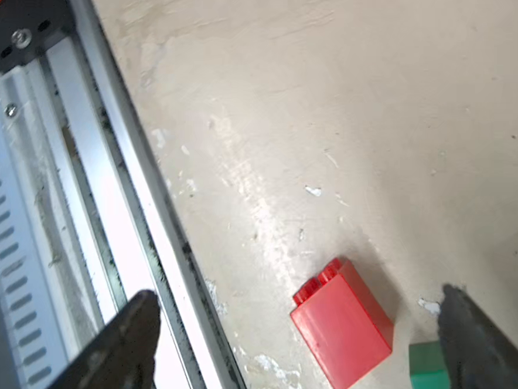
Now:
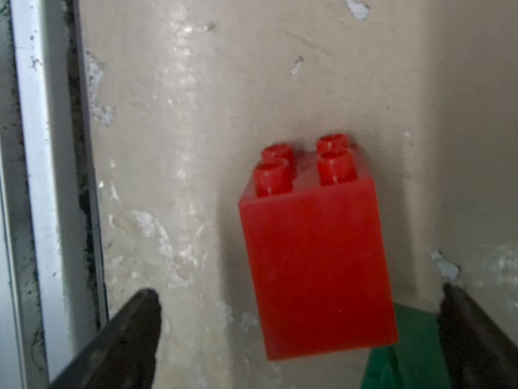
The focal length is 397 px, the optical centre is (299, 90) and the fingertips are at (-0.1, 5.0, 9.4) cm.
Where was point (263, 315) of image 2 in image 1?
[326, 373]
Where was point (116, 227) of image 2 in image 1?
[250, 372]
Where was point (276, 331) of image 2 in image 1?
[335, 377]
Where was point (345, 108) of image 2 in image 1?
[333, 243]
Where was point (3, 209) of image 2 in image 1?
out of view
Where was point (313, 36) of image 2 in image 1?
[302, 215]
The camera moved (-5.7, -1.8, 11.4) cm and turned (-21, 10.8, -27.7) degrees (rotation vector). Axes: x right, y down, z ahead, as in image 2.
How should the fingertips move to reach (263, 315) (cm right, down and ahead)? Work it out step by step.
Same point in image 1: (326, 373)
Lens distortion: small, but non-square pixels can throw off triangulation
Depth ≈ 9.7 cm
Right of the camera ≈ -0.9 cm
Down from the camera ≈ 5.2 cm
Offset = (right, down, depth) - fingertips = (-0.9, 5.2, 9.7) - (-0.1, 5.0, 9.4) = (-0.8, 0.2, 0.3) cm
Would closing now pinch that exact spot? yes
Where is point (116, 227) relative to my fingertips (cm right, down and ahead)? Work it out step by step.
Same point in image 1: (250, 372)
Lens distortion: small, but non-square pixels can throw off triangulation
Depth ≈ 13.0 cm
Right of the camera ≈ -6.0 cm
Down from the camera ≈ 4.2 cm
Offset = (right, down, depth) - fingertips = (-6.0, 4.2, 13.0) - (-0.1, 5.0, 9.4) = (-5.9, -0.8, 3.6) cm
Would closing now pinch that exact spot? no
